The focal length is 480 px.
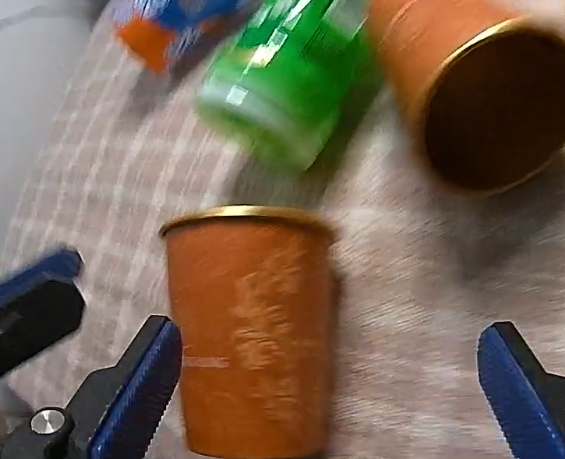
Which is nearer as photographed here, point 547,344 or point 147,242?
point 547,344

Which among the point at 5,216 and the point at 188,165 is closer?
the point at 188,165

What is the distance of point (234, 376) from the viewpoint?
151mm

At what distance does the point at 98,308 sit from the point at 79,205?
97 millimetres

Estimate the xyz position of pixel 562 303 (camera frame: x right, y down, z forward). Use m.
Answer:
(0.095, 0.027, 0.143)

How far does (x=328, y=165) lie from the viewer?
0.224m

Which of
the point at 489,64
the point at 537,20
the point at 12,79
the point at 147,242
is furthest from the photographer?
the point at 12,79

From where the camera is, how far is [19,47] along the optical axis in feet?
1.638

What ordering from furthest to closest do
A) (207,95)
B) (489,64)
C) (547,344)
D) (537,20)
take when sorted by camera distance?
(207,95) > (489,64) > (547,344) > (537,20)

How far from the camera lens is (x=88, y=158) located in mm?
367

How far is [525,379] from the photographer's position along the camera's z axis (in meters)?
0.084

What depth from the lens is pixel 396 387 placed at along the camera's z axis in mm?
168

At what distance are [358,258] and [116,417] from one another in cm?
13.5

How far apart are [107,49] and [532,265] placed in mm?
433

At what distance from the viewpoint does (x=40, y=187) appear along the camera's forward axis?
40.9cm

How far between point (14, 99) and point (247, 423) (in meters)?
0.528

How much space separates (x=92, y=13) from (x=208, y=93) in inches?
19.44

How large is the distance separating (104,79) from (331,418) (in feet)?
1.193

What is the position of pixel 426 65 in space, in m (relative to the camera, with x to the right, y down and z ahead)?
(0.040, -0.046, 0.126)

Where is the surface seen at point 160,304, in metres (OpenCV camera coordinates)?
(-0.067, 0.041, 0.256)

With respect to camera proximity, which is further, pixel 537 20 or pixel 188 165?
pixel 188 165

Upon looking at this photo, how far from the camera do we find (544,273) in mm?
150

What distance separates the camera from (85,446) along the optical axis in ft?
0.232
